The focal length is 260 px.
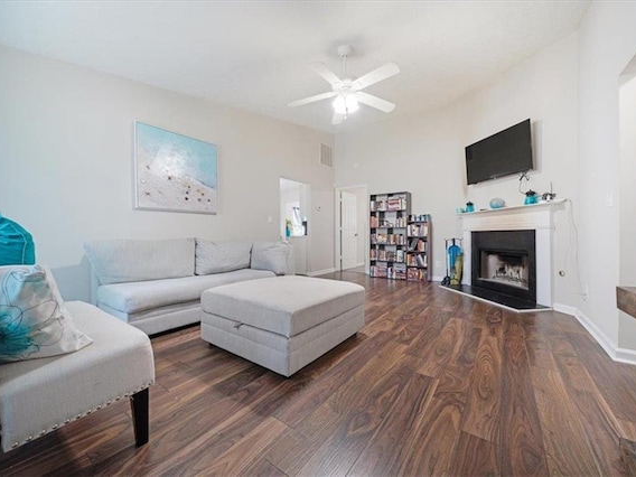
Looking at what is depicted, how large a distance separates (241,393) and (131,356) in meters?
0.62

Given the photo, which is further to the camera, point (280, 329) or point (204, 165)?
point (204, 165)

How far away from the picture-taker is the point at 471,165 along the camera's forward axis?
12.8ft

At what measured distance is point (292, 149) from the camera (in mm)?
5008

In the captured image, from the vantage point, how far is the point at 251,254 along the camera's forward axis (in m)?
3.81

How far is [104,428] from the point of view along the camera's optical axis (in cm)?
122

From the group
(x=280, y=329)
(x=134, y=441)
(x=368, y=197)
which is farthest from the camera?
(x=368, y=197)

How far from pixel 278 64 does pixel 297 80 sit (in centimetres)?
39

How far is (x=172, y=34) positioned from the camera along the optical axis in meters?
2.60

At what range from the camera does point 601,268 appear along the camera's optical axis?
1.93 m

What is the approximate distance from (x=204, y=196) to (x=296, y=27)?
2384mm

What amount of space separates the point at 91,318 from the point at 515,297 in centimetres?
411

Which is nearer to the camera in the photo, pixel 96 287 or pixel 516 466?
pixel 516 466

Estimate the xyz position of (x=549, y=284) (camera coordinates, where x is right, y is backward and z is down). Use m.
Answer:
(2.61, -2.80, 0.52)

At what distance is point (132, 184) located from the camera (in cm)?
323

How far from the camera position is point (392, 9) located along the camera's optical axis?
7.49 ft

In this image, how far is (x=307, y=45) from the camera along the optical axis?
9.14 ft

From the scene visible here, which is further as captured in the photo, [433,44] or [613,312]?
[433,44]

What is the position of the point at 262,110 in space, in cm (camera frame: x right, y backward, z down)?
(-90, -433, -212)

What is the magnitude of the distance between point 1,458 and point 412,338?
2247 millimetres

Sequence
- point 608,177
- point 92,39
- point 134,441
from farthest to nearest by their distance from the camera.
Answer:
point 92,39 > point 608,177 > point 134,441

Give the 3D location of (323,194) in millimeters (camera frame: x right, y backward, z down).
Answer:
(128, -5637, -964)

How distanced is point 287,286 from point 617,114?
8.70ft
